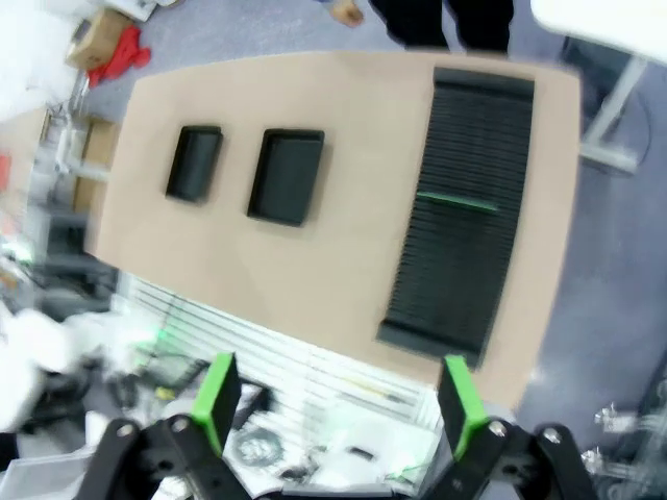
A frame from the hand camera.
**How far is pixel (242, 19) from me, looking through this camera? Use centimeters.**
191.1 cm

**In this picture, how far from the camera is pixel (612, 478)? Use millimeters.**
1049 mm

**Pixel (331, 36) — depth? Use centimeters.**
167.4 cm

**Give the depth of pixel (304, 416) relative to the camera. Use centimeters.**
84.4 cm

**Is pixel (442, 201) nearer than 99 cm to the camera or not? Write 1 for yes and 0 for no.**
1

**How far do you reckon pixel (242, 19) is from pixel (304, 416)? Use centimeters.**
220.4 cm

